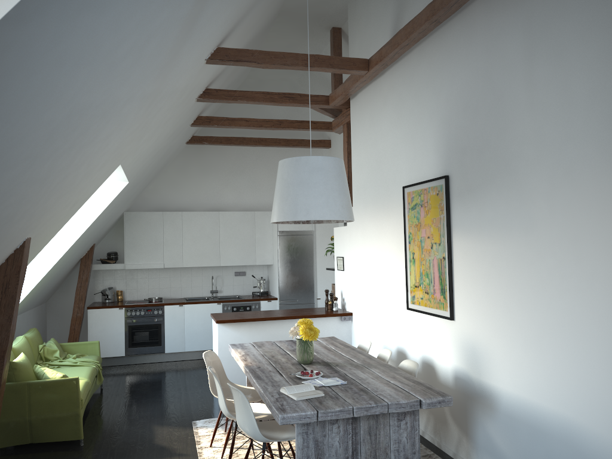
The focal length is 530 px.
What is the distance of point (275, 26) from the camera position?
7242 millimetres

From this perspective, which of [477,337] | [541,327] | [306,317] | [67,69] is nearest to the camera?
[67,69]

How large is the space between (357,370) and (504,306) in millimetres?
1200

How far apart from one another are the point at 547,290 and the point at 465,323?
987mm

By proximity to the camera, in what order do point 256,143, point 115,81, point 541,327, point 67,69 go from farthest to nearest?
1. point 256,143
2. point 541,327
3. point 115,81
4. point 67,69

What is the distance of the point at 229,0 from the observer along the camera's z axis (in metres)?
4.01

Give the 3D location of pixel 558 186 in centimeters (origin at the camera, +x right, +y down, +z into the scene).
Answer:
(150, -26, 315)

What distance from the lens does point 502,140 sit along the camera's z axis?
12.0 feet

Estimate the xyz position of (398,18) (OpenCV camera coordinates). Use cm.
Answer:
(91, -208, 522)

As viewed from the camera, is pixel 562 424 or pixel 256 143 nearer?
pixel 562 424

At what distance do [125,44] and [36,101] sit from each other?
0.65m

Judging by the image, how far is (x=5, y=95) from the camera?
202cm

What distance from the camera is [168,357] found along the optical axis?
326 inches

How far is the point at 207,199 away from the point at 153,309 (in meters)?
2.13

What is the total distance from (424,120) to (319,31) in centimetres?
336

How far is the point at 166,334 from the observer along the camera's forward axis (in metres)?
8.23

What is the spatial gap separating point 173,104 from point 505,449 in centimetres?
413

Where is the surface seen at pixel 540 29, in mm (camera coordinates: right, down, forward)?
(1454, -1239, 3284)

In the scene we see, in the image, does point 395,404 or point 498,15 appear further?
point 498,15

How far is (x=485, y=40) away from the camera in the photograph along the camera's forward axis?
151 inches

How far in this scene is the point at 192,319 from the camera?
833 cm

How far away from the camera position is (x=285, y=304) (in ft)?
28.6
